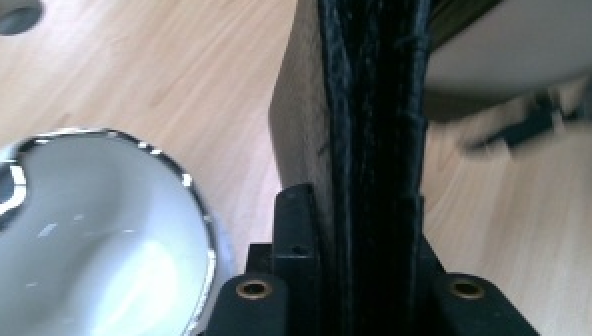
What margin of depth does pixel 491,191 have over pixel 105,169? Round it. approx. 9cm
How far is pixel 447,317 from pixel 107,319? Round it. approx. 24cm
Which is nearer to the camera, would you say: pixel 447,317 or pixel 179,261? pixel 447,317
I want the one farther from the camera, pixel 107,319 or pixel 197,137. pixel 197,137
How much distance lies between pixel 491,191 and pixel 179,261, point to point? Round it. approx. 23cm
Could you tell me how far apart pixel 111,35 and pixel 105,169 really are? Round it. approx. 18cm
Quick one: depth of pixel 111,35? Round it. approx. 37cm
